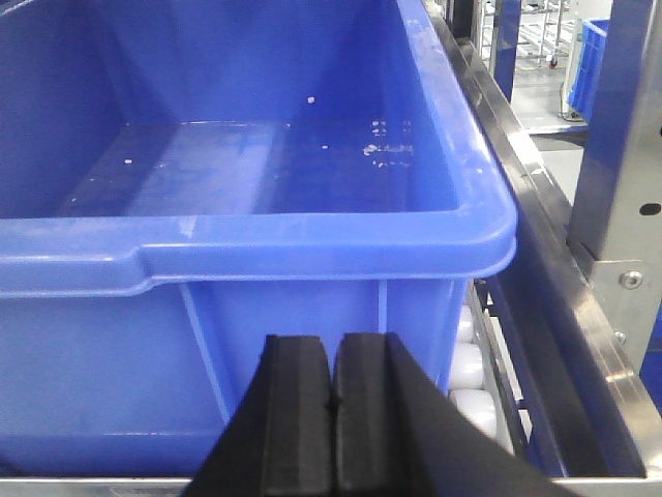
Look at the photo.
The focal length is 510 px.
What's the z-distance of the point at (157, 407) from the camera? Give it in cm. About 22.4 centimeters.
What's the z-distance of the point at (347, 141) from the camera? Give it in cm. About 57.7 centimeters.
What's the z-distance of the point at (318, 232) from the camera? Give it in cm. About 15.4 centimeters.
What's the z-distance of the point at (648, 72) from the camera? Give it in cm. About 27.8 centimeters.
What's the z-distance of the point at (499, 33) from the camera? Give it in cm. About 90.3 centimeters.
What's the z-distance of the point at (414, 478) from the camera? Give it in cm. About 7.2 centimeters.
